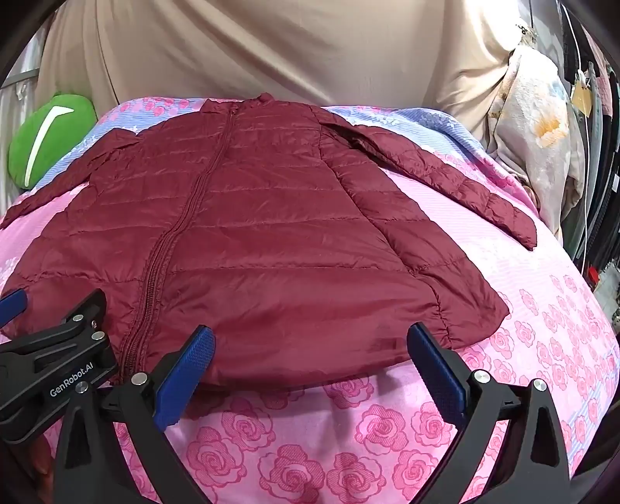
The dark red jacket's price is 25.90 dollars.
Depth of the surface at (514, 293) from the viewer (cm)? Leave out the unit.

19.9

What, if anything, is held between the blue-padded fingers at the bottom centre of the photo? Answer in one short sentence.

Nothing is gripped between them; the fingers are open.

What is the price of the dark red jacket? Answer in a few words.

25.90 dollars

which one is more distant the surface at (516, 272) or the surface at (308, 263)

surface at (516, 272)

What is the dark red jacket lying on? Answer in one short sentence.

The jacket is lying on a pink cloth with a rose pattern.

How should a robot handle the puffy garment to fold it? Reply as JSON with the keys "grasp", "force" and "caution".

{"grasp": "pinch the edge of a sleeve or the hem", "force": "gentle", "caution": "avoid snagging the zip or tearing the thin fabric"}

Hey, which is nearer the camera, the surface at (375, 266) or the bed near (349, 446)?

bed near (349, 446)

Would you say the surface at (246, 382) or the surface at (157, 239) is farther from the camera?

surface at (157, 239)

